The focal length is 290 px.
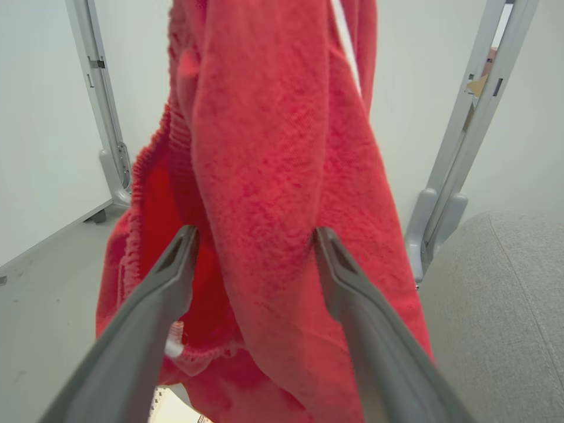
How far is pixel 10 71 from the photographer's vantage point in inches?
21.69

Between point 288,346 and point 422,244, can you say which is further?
point 422,244

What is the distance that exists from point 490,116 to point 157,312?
2.567 ft

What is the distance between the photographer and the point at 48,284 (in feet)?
2.27

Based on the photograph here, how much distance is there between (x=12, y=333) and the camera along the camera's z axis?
56.5 cm

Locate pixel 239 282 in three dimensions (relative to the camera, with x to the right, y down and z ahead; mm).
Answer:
(-16, 27, 108)

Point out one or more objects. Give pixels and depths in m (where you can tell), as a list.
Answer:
- grey seat (528, 318): 0.317 m
- red garment (275, 176)

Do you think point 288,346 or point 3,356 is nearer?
point 288,346

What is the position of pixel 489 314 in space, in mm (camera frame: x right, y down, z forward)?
(234, 117, 353)

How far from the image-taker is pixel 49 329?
0.58 meters

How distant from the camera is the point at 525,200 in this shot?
28.09 inches

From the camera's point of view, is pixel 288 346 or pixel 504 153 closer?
pixel 288 346

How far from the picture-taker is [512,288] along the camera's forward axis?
356mm

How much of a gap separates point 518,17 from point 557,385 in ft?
2.07

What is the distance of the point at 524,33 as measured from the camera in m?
0.57

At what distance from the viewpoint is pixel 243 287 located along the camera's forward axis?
0.11 m

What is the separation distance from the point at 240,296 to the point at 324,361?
1.96 inches

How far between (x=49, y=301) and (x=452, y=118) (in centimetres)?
105.0
